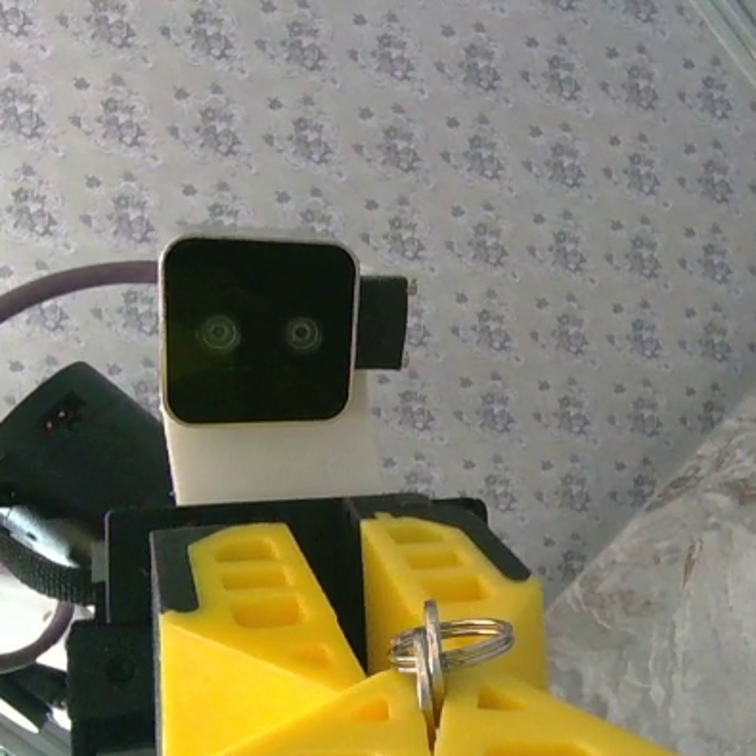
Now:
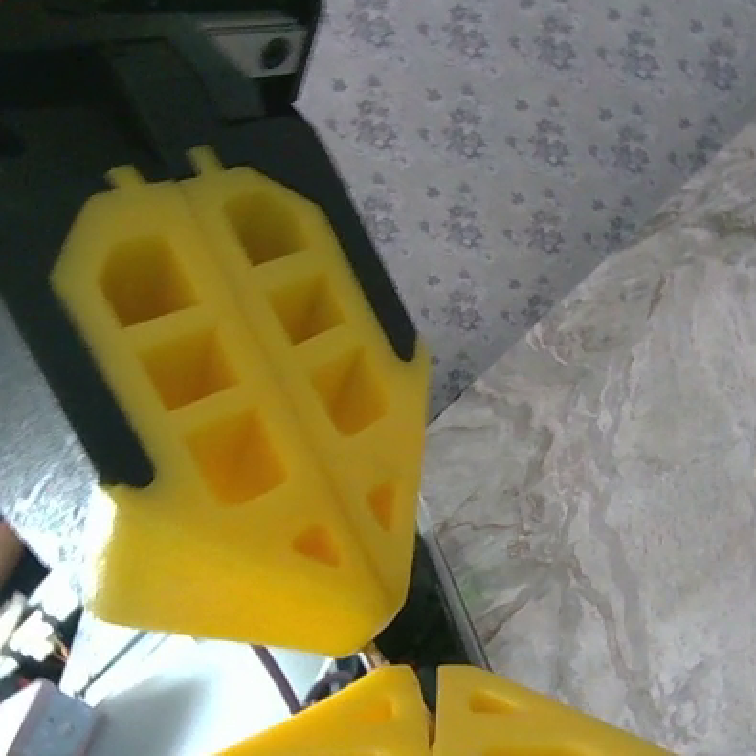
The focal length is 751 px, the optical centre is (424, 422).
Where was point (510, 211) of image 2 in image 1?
[540, 476]
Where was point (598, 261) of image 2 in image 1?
[626, 519]
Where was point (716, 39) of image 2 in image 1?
[709, 321]
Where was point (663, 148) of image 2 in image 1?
[674, 413]
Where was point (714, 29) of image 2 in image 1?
[706, 314]
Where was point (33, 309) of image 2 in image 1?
moved
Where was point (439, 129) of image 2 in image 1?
[472, 410]
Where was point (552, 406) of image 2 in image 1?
[601, 673]
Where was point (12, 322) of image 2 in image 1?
moved
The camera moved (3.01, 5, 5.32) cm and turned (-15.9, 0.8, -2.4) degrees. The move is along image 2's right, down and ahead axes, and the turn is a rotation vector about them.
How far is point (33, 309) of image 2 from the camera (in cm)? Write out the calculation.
Same point in image 1: it moved, so can't triangulate
Depth: about 7.4 cm
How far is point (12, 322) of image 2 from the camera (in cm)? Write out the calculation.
Same point in image 1: it moved, so can't triangulate
Depth: about 7.3 cm
